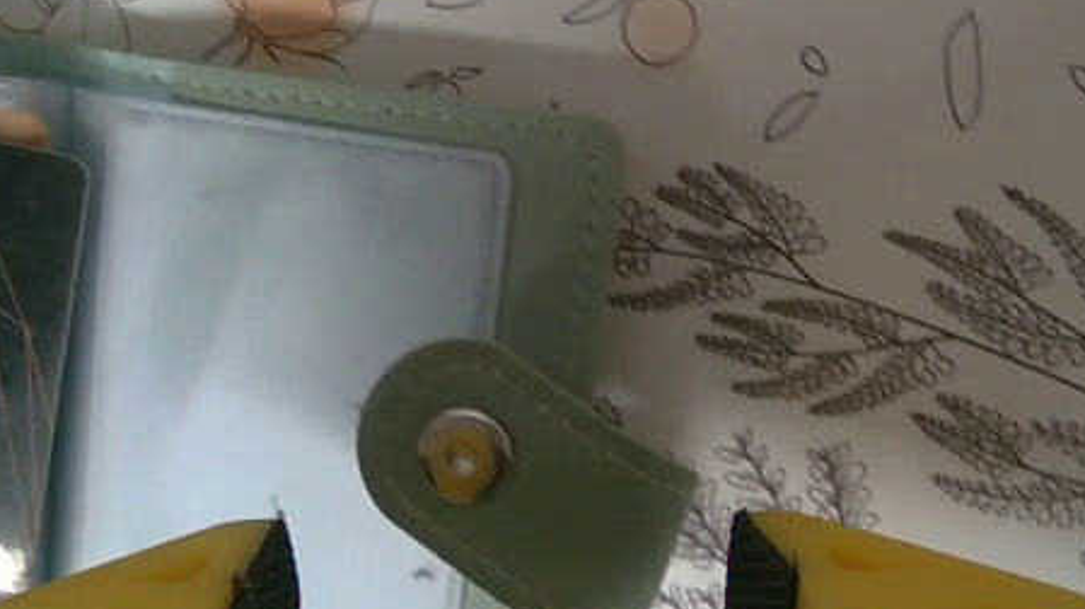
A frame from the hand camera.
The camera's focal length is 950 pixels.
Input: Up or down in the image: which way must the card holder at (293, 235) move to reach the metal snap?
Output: down
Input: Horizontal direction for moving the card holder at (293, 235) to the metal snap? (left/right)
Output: right
